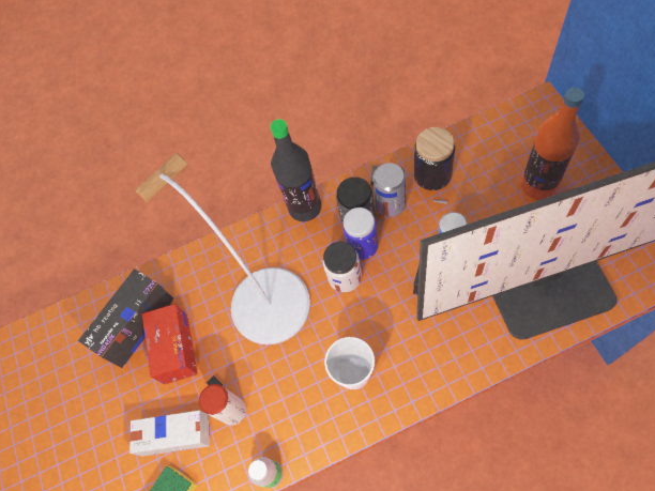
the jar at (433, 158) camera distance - 1183 millimeters
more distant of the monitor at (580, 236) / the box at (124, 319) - the box
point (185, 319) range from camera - 1219 millimeters
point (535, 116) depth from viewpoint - 1345 millimeters
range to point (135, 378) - 1200 millimeters
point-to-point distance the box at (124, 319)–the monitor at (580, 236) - 847 millimeters
